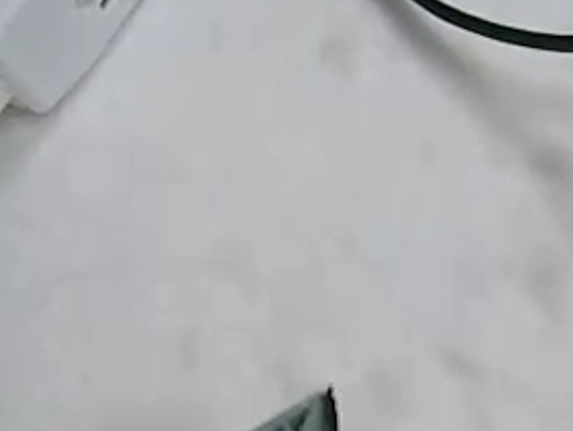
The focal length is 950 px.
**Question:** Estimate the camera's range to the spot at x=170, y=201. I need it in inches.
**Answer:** About 7.6 in.

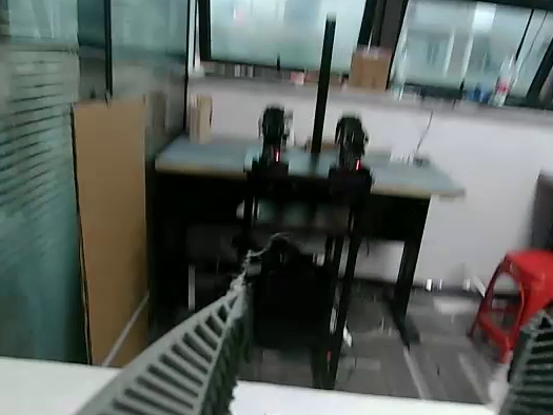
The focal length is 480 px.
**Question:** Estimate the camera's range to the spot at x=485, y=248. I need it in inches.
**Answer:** About 102.6 in.

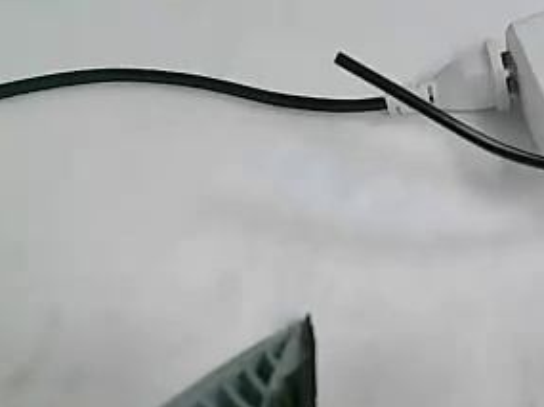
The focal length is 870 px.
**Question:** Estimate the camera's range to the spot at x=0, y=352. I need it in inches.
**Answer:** About 8.4 in.

